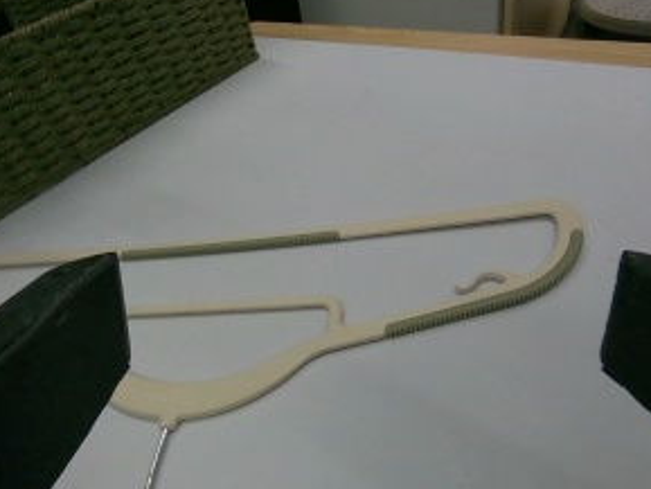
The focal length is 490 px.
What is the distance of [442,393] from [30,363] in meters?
0.179

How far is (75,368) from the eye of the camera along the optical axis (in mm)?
73

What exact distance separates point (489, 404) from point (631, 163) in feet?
0.622

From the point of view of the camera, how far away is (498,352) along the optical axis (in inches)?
8.67

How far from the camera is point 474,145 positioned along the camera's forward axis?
0.345 meters

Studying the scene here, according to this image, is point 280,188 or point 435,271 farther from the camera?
point 280,188

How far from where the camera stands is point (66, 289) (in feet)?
0.242

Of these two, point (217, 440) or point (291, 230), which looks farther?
point (291, 230)

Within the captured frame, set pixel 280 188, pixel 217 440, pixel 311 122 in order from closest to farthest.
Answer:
pixel 217 440, pixel 280 188, pixel 311 122

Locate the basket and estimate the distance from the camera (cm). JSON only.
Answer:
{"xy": [46, 91], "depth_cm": 39.0}

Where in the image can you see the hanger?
(226,244)

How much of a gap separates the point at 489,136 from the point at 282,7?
1.292 m

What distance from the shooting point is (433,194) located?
12.31 inches

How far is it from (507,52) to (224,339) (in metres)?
0.396

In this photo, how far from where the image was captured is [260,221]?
0.327 metres

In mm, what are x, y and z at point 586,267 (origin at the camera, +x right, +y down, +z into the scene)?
(131, 11, 246)

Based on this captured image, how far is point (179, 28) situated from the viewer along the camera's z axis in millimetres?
466

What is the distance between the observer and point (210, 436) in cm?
21.7

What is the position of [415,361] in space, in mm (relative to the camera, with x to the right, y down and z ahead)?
(41, 53, 225)
